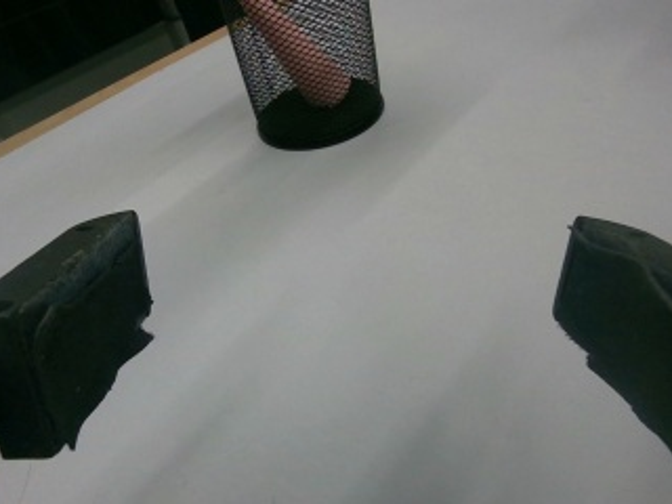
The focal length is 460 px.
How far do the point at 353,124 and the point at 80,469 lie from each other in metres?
0.214

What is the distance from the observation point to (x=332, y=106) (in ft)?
0.859

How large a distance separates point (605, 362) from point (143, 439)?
0.455 feet

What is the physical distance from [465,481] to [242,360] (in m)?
0.085

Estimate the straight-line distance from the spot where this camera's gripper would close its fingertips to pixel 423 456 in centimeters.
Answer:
6.3

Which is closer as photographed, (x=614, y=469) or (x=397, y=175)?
(x=614, y=469)

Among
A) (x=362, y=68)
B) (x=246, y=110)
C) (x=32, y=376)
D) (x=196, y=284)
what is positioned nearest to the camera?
(x=32, y=376)

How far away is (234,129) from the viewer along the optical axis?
1.033 ft

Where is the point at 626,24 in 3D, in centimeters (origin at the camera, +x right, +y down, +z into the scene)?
(19.9, -15.6, 31.7)

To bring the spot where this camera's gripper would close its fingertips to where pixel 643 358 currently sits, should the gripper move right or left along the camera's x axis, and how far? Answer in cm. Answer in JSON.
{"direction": "right", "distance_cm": 4.5}

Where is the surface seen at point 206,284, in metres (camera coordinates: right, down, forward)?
(-0.058, 0.015, 0.202)

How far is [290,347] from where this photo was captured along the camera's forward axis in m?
0.169

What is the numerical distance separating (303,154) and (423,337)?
14.9 centimetres

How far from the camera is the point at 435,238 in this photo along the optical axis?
19.8cm

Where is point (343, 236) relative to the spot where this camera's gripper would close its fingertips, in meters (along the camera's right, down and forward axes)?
(-0.002, -0.009, 0.098)

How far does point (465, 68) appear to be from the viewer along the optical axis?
1.030 ft

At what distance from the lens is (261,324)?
0.590 feet

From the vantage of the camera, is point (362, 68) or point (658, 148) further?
point (362, 68)

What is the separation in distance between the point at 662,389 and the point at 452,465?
0.070m

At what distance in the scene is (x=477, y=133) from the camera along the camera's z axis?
0.828 feet

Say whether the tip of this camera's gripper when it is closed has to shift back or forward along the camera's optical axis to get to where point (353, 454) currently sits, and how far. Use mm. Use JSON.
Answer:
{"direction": "forward", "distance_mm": 24}

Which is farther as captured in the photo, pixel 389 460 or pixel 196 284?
pixel 196 284

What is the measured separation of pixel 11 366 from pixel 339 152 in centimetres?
22.1

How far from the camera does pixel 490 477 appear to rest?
125 millimetres

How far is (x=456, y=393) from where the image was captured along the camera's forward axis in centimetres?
14.4

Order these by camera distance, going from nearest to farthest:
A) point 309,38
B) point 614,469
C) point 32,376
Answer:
point 32,376
point 614,469
point 309,38

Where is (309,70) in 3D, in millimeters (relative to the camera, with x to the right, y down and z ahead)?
(-14, -97, 243)
